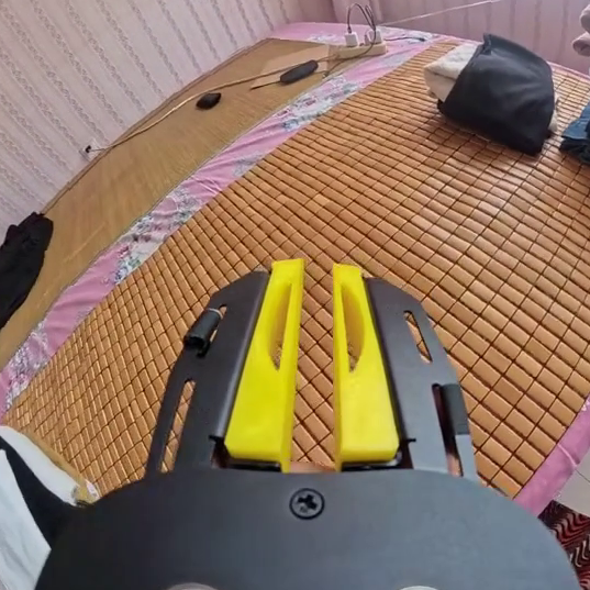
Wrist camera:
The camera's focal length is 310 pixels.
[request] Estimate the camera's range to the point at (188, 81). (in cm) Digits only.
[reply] 134.1
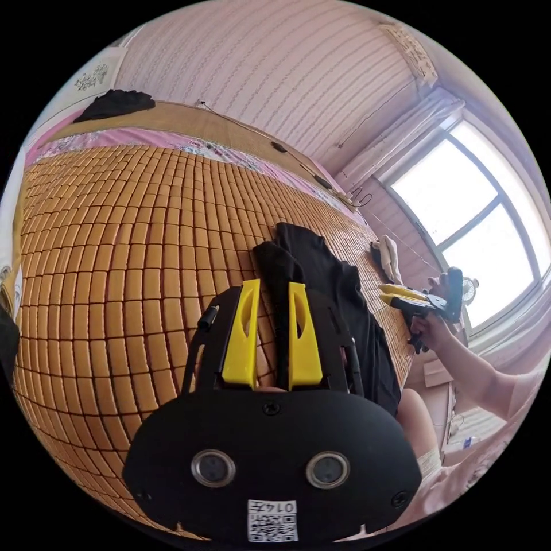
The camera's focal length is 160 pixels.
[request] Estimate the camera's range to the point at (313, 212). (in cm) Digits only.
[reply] 56.7
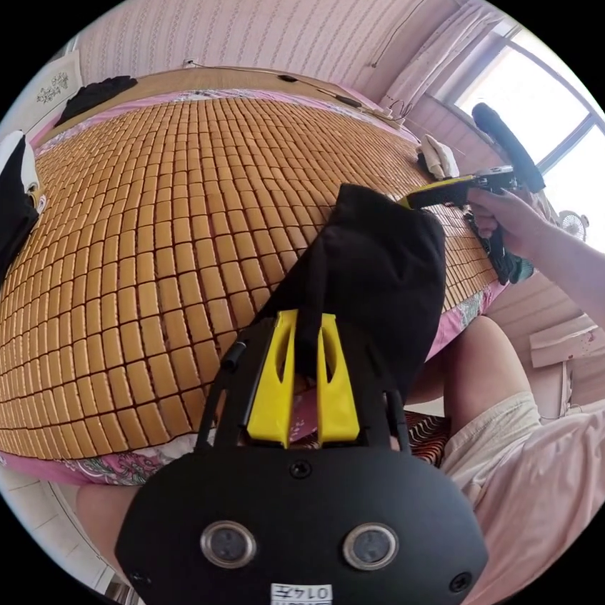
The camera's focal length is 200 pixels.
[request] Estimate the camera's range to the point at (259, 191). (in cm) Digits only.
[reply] 27.2
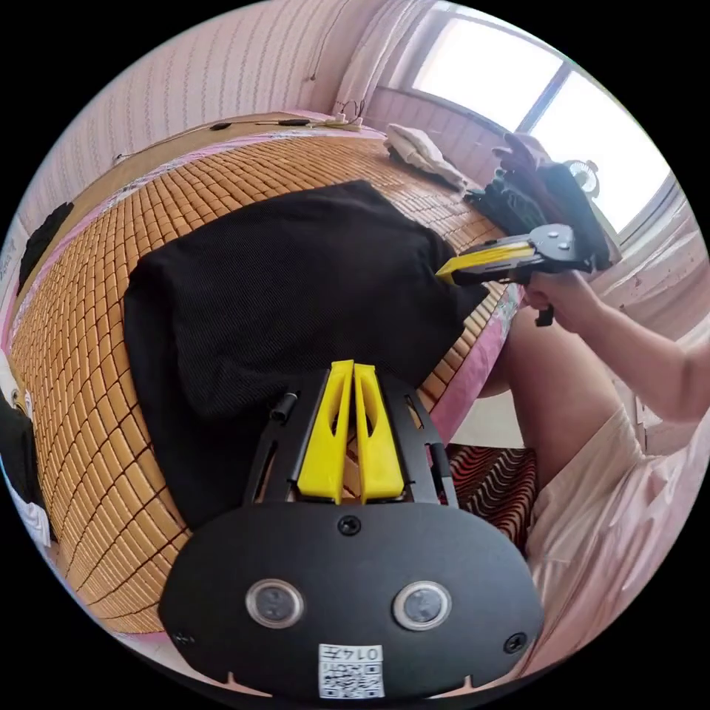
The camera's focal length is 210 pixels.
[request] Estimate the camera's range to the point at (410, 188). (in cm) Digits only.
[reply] 40.0
